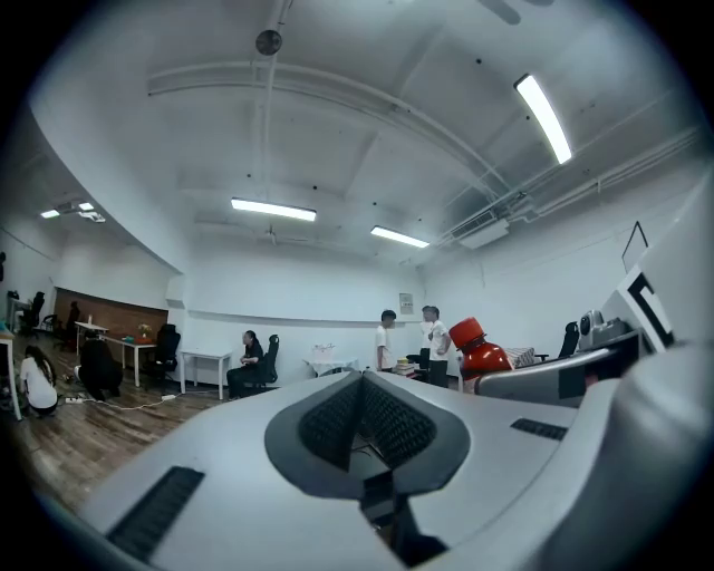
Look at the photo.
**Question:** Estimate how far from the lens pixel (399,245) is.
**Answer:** Approximately 4.48m.

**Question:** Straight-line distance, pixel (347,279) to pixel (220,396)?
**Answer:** Approximately 3.69m.

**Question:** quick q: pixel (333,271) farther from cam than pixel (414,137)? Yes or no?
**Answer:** Yes.

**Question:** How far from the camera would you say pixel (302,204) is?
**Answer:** Approximately 3.00m.

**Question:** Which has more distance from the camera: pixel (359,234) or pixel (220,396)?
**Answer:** Pixel (359,234).

